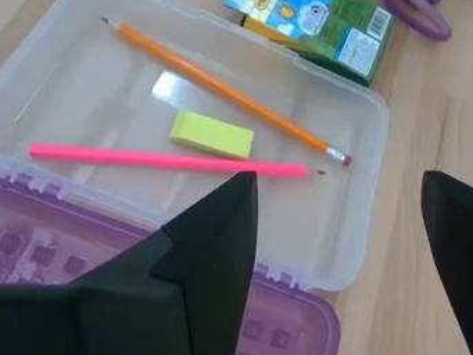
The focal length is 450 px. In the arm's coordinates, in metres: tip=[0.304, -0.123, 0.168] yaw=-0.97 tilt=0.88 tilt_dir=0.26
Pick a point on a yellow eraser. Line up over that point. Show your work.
Yellow eraser: at (212, 136)
Going straight down, the gripper lands at: (207, 276)
Error right in the picture ≈ -0.006 m
Error up in the picture ≈ 0.081 m
Picture right, in the arm's axes = (cos(yaw), sin(yaw)) = (cos(-0.97), sin(-0.97)) = (0.565, -0.825)
Picture up, in the arm's axes = (-sin(yaw), cos(yaw)) = (0.825, 0.565)
Move = error right · picture right + error up · picture up = -0.006 · (0.565, -0.825) + 0.081 · (0.825, 0.565) = (0.063, 0.051) m
Target = tip + move = (0.304, -0.123) + (0.063, 0.051) = (0.367, -0.072) m
Length of the move = √(0.063² + 0.051²) = 0.081 m
Lined up before moving (within 0.02 m)? 0.081 ≥ 0.02, so no
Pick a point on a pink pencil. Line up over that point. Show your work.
Pink pencil: at (43, 151)
Going straight down, the gripper lands at: (207, 276)
Error right in the picture ≈ -0.097 m
Error up in the picture ≈ 0.060 m
Picture right, in the arm's axes = (cos(yaw), sin(yaw)) = (cos(-0.97), sin(-0.97)) = (0.565, -0.825)
Picture up, in the arm's axes = (-sin(yaw), cos(yaw)) = (0.825, 0.565)
Move = error right · picture right + error up · picture up = -0.097 · (0.565, -0.825) + 0.060 · (0.825, 0.565) = (-0.005, 0.114) m
Target = tip + move = (0.304, -0.123) + (-0.005, 0.114) = (0.299, -0.009) m
Length of the move = √((-0.005)² + 0.114²) = 0.114 m
Lined up before moving (within 0.02 m)? 0.114 ≥ 0.02, so no
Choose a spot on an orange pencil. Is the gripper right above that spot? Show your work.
Orange pencil: at (124, 29)
Going straight down, the gripper lands at: (207, 276)
Error right in the picture ≈ -0.070 m
Error up in the picture ≈ 0.150 m
Picture right, in the arm's axes = (cos(yaw), sin(yaw)) = (cos(-0.97), sin(-0.97)) = (0.565, -0.825)
Picture up, in the arm's axes = (-sin(yaw), cos(yaw)) = (0.825, 0.565)
Move = error right · picture right + error up · picture up = -0.070 · (0.565, -0.825) + 0.150 · (0.825, 0.565) = (0.084, 0.142) m
Target = tip + move = (0.304, -0.123) + (0.084, 0.142) = (0.388, 0.019) m
Length of the move = √(0.084² + 0.142²) = 0.165 m
Lined up (within 0.02 m)? 0.165 ≥ 0.02, so no
